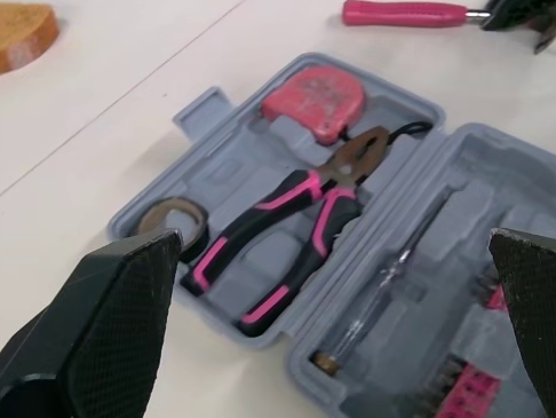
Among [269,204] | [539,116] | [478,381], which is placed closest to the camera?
[478,381]

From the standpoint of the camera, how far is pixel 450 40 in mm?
363

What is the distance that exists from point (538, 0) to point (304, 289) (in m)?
0.291

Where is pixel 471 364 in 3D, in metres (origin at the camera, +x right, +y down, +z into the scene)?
(0.089, 0.072, 0.203)

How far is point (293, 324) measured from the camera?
0.728 feet

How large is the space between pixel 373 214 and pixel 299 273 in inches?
2.16

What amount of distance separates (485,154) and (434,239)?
7.4 centimetres

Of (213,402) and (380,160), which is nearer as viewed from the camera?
(213,402)

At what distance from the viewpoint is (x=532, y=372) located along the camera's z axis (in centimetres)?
8.2

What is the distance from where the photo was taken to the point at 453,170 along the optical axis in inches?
10.65

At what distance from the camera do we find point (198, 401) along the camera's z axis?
219mm

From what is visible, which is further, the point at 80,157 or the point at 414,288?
the point at 80,157

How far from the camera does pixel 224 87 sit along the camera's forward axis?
0.353 metres

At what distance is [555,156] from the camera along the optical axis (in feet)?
0.858

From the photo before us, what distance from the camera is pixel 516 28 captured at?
0.365 m

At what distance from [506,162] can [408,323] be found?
0.123m

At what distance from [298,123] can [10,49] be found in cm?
26.3

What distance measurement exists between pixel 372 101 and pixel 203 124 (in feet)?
0.386

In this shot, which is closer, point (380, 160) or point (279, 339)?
point (279, 339)

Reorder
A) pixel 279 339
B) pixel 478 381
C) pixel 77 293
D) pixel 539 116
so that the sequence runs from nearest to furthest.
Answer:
pixel 77 293 < pixel 478 381 < pixel 279 339 < pixel 539 116

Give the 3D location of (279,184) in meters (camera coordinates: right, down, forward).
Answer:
(0.002, -0.015, 0.275)

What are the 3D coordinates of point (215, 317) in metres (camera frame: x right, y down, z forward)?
(-0.031, 0.054, 0.227)

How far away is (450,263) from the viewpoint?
239 mm
